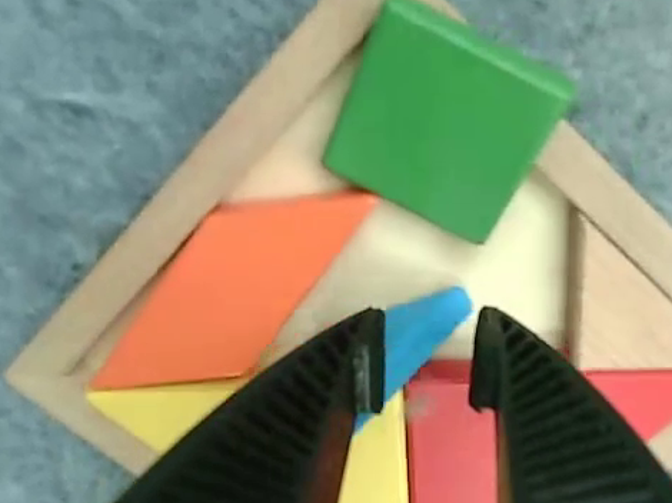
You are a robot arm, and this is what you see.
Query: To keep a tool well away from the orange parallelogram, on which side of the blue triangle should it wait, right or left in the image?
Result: Right
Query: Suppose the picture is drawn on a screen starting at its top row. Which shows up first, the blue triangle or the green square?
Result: The green square
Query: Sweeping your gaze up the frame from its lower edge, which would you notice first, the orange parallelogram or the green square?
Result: The orange parallelogram
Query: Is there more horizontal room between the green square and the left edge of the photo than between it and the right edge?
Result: Yes
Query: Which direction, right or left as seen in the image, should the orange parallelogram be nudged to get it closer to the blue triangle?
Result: Right
